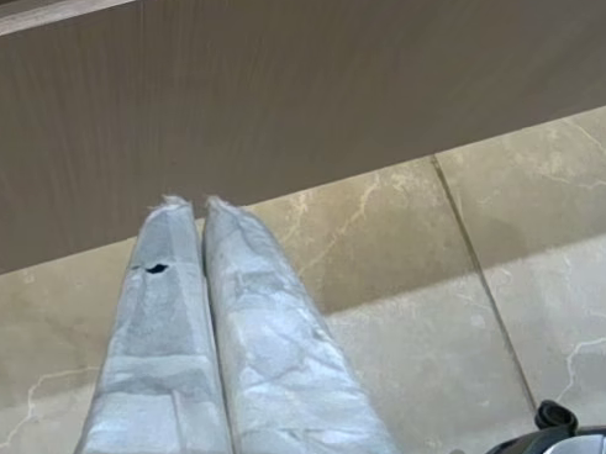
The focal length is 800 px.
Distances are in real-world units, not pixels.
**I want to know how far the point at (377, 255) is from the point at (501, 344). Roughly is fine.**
The distance separating the point at (377, 255) and the point at (501, 344) is roughly 0.13 m.

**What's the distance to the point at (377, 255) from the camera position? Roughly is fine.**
Along the camera's viewing axis, the point at (377, 255) is 0.72 m out.

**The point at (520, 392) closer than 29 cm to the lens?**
no

